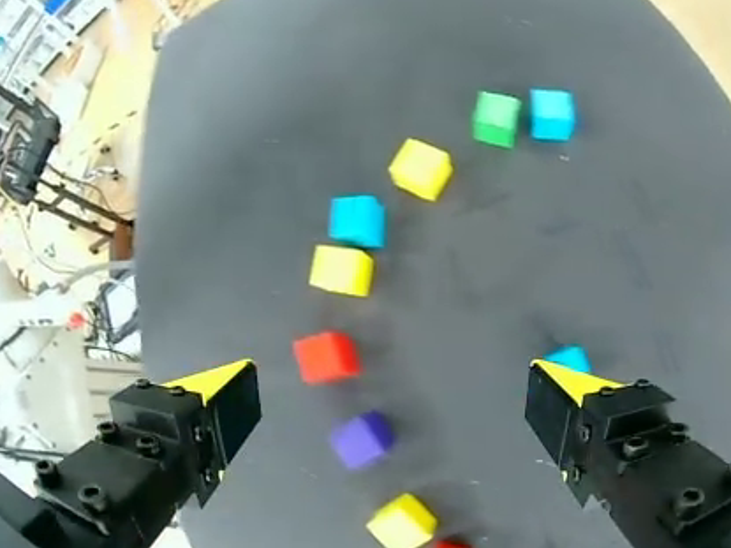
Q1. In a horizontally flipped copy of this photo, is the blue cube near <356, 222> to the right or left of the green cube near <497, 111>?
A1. right

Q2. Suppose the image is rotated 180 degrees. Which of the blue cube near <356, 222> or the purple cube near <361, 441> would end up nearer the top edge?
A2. the purple cube

